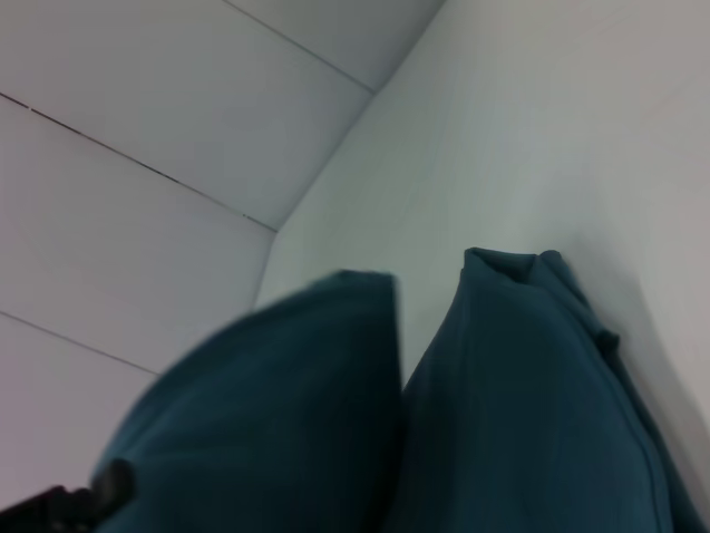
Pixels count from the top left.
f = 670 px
[INFO] nearer the camera, pixel (x=156, y=137) or pixel (x=599, y=426): pixel (x=599, y=426)
[INFO] nearer to lens (pixel (x=663, y=433) / pixel (x=221, y=68)): pixel (x=663, y=433)
[INFO] true distance pixel (x=599, y=426) to pixel (x=504, y=29) (centimetres): 49
[INFO] pixel (x=221, y=68) distance from pixel (x=590, y=183) (centimetres): 78
